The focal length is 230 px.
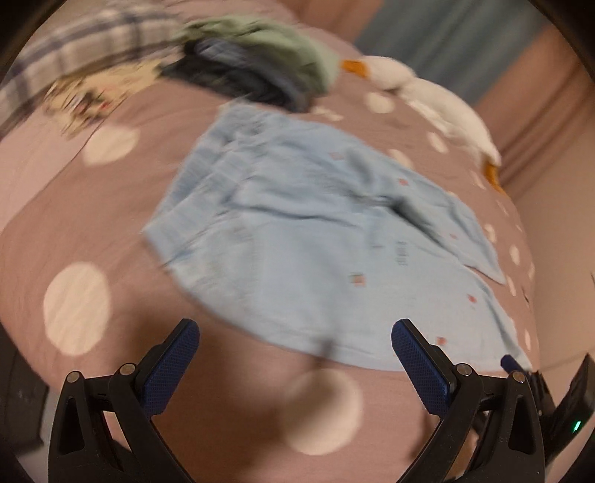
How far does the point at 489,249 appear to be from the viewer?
40.2 cm

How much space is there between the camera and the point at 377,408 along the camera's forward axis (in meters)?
0.154

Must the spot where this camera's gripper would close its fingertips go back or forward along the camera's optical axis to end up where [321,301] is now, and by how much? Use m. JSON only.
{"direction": "forward", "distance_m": 0.050}

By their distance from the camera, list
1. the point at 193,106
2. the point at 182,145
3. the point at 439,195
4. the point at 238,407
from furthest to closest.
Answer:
the point at 439,195 > the point at 193,106 > the point at 182,145 > the point at 238,407

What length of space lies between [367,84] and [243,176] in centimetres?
48.7

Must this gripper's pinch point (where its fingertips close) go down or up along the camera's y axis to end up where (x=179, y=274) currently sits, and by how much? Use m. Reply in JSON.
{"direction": "up", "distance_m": 0.021}

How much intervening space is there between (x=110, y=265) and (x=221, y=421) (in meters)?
0.132

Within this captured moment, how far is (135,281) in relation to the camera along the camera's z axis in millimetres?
130

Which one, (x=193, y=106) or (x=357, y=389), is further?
(x=193, y=106)

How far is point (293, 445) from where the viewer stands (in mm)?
118

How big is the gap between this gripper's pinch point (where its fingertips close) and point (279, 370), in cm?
4.8

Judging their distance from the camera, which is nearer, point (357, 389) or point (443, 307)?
point (357, 389)

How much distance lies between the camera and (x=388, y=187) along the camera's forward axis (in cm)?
28.0

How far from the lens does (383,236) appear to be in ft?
0.835

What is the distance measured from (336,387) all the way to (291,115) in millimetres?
373

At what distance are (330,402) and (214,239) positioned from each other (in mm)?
152

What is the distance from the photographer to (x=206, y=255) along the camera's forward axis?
0.158 meters

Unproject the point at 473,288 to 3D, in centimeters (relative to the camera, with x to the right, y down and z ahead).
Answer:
(31.1, 6.0, 31.2)

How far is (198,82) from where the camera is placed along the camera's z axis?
26.3cm

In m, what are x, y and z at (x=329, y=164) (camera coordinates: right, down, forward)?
(0.041, -0.113, 0.270)

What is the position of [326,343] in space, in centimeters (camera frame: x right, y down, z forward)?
(2.3, 6.9, 16.6)

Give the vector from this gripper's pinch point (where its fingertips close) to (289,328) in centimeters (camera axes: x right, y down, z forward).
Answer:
(-0.5, 1.9, 2.9)

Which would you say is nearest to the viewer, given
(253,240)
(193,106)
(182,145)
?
(253,240)

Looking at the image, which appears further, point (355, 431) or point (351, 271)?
point (351, 271)

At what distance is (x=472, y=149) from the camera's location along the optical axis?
567 mm

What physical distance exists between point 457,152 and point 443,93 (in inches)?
11.13

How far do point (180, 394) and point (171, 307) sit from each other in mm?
58
